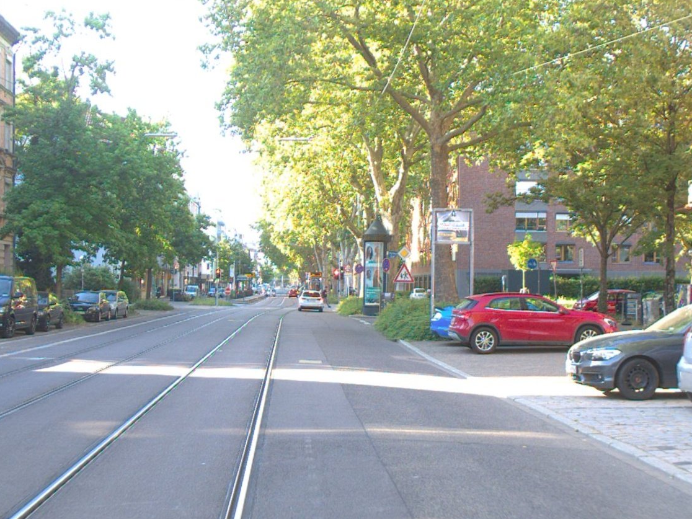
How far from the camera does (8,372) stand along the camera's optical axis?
1718cm

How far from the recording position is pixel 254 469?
8.48 metres

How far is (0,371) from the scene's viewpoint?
17818 millimetres

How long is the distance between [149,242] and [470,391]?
48082mm

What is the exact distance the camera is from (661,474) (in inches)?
363

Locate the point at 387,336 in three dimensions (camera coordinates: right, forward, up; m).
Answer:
(1.37, 33.70, -2.46)

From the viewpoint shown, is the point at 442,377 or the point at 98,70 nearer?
the point at 442,377

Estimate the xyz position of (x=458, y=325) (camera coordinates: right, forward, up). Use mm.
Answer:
(2925, 26146, -1647)

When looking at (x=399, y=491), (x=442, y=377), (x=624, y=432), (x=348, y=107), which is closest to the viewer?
(x=399, y=491)

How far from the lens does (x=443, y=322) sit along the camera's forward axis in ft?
93.5

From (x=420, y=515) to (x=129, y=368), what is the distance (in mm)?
12712

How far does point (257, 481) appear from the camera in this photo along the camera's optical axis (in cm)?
794

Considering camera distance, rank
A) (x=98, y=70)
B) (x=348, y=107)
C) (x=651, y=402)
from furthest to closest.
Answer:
1. (x=348, y=107)
2. (x=98, y=70)
3. (x=651, y=402)

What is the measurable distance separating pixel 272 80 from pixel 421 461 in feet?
81.9

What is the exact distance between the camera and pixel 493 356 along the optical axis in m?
24.8

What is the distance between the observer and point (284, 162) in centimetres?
5814

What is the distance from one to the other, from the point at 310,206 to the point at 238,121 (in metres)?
41.4

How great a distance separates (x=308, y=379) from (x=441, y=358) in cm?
811

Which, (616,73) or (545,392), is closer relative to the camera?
(545,392)

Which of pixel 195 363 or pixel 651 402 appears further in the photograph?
pixel 195 363

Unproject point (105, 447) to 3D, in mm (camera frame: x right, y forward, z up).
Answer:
(-2334, 9611, -1739)

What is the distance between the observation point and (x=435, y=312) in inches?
1263

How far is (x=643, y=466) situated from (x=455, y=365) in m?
12.9
